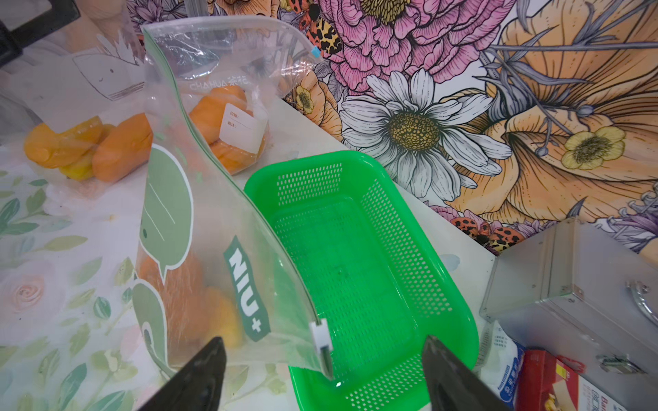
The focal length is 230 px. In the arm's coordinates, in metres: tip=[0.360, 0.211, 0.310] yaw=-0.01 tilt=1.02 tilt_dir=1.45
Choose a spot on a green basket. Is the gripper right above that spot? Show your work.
Green basket: pixel (356, 267)
Spot straight below the gripper: (316, 349)
Error right in the image ≈ 0.114 m
Error up in the image ≈ 0.140 m
Image right, in the arm's axes = (cos(yaw), sin(yaw)) = (cos(-0.01), sin(-0.01)) = (1.000, -0.010)
Image up, in the arm's axes = (-sin(yaw), cos(yaw)) = (0.010, 1.000)
Move = error right * image right + error up * image up = 0.114 * (1.000, -0.010) + 0.140 * (0.010, 1.000) = (0.115, 0.139) m
Target = tip + move = (0.360, 0.211) + (0.115, 0.139) = (0.475, 0.350) m
Length of the move = sqrt(0.115^2 + 0.139^2) = 0.180 m
Lined up (within 0.02 m)? 0.180 >= 0.02, so no
